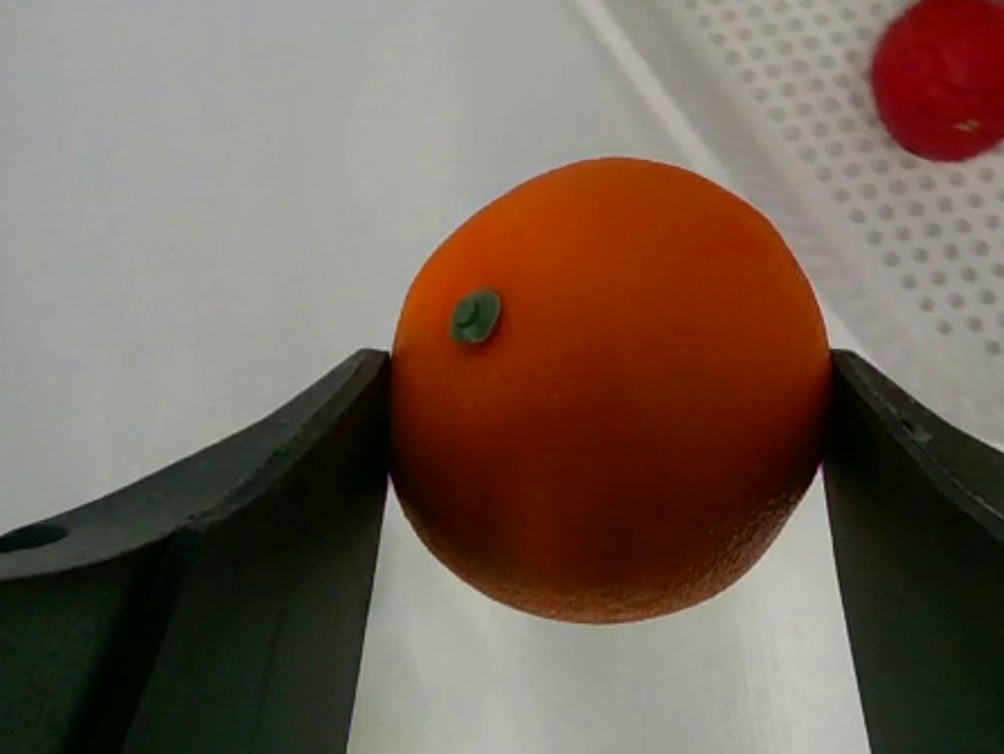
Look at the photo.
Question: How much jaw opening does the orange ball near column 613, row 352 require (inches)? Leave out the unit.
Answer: 2.5

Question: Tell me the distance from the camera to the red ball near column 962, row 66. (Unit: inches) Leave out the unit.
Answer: 12.6

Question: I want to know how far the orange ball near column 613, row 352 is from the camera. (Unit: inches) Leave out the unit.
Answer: 4.6

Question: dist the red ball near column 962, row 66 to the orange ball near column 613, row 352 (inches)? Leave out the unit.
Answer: 9.8

